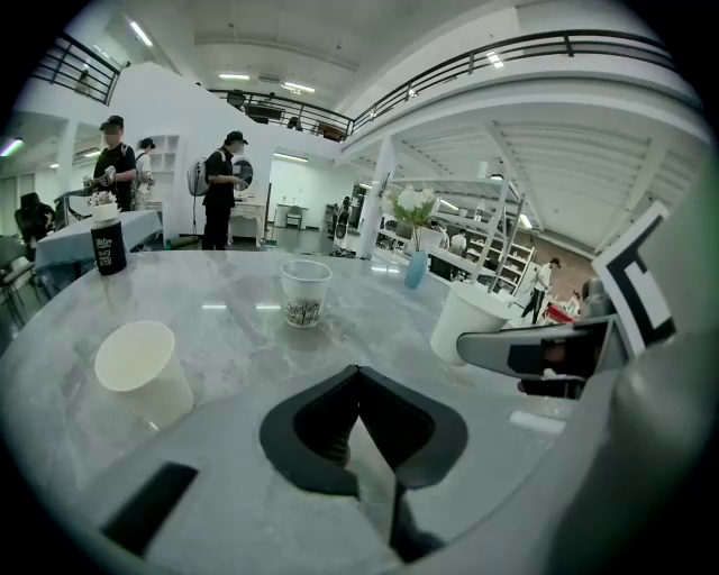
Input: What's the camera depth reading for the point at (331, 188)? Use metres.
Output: The depth is 4.74 meters.
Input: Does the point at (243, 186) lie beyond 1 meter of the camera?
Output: Yep.
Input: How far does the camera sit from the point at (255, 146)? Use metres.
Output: The camera is 2.26 meters from the point at (255, 146).
